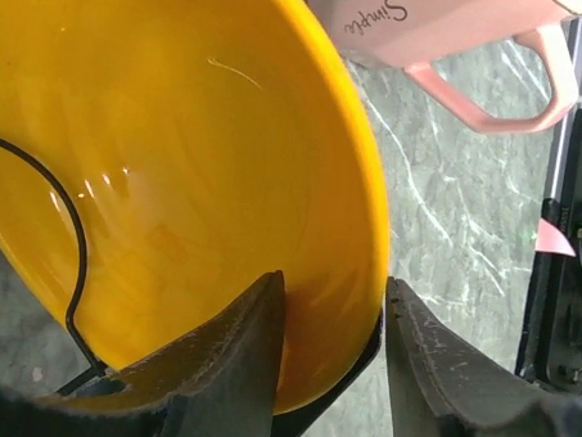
The surface at column 510, row 302 appears at a camera distance of 32.4 centimeters.
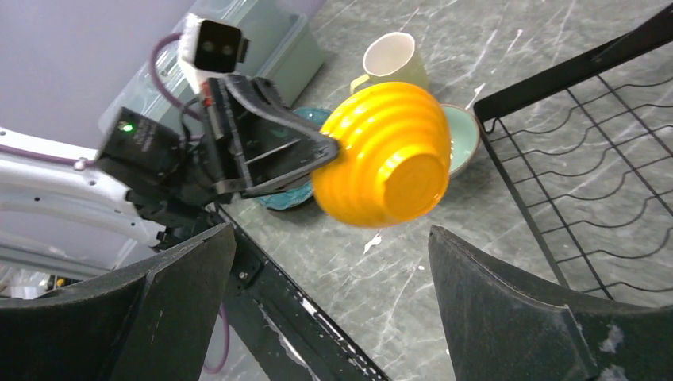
The surface at column 121, row 196 appears at a camera distance of 35.6 centimeters.
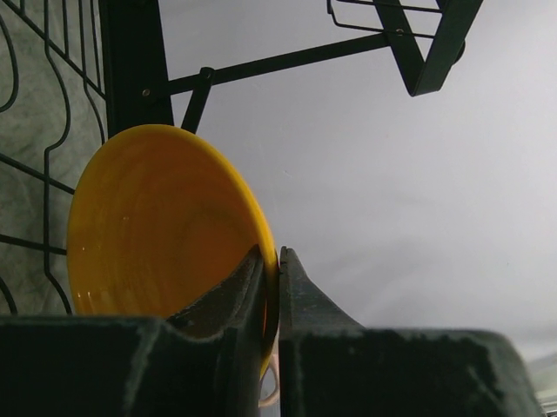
The surface at column 370, row 36 appears at a camera distance of 25.7 centimeters.
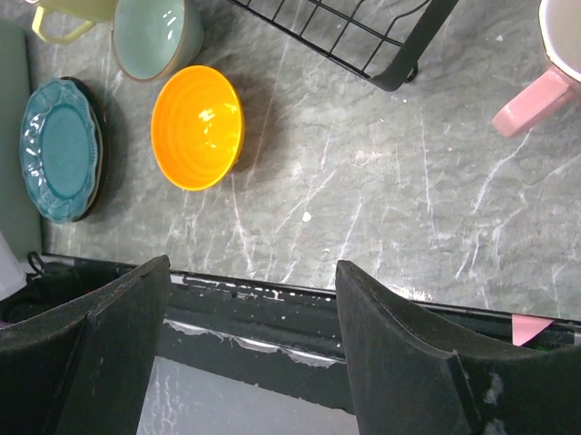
The surface at column 426, row 356 appears at a camera distance of 6.5 centimeters.
